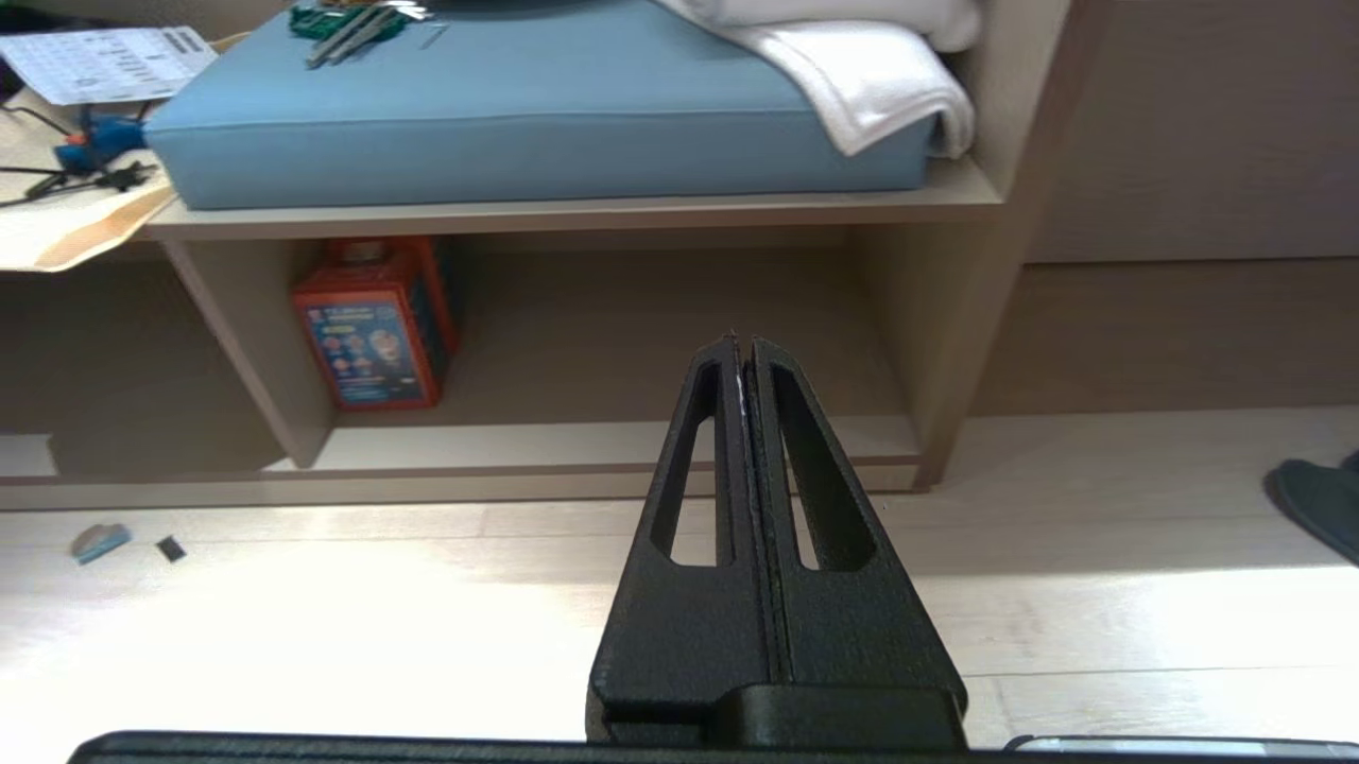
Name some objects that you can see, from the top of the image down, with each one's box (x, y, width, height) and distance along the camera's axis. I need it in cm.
1. white blanket: [657, 0, 318, 158]; 60.2 cm
2. blue cushion: [148, 0, 785, 209]; 61.3 cm
3. wooden shelf unit: [0, 0, 1113, 507]; 107.5 cm
4. white paper sheet: [0, 27, 217, 78]; 84.9 cm
5. small blue object: [55, 115, 92, 60]; 73.1 cm
6. small black object: [94, 161, 63, 31]; 68.7 cm
7. red box: [326, 236, 133, 121]; 96.0 cm
8. red box: [293, 248, 155, 162]; 85.6 cm
9. small blue object: [71, 524, 61, 42]; 88.2 cm

